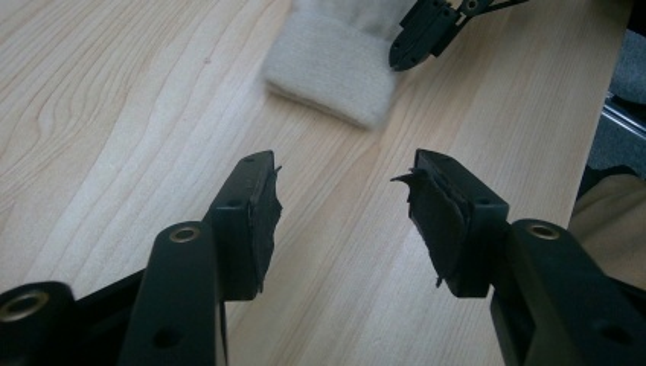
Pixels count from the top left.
**Question:** I need to know: is pixel <162, 64> nearer the camera than pixel <410, 330> is?
A) No
B) Yes
**Answer:** A

**Question:** what's the real distance pixel <410, 330> to pixel <61, 118>
A) 10 centimetres
B) 31 centimetres
C) 14 centimetres
D) 21 centimetres
**Answer:** D

**Question:** camera distance: pixel <428, 231> less than pixel <413, 69>?
A) Yes
B) No
**Answer:** A

**Question:** please estimate depth for pixel <590, 121>
A) 22 centimetres
B) 7 centimetres
C) 12 centimetres
**Answer:** A

**Question:** Estimate how far from the lens pixel <332, 136> is.
A) 9 centimetres
B) 19 centimetres
**Answer:** B

**Question:** Where along the depth axis is pixel <61, 118>, counting from the camera?
A) 11 centimetres
B) 7 centimetres
C) 17 centimetres
D) 28 centimetres
**Answer:** C

**Question:** Estimate the true distance between pixel <162, 64> and pixel <332, 136>.
A) 35 centimetres
B) 11 centimetres
C) 6 centimetres
D) 20 centimetres
**Answer:** B

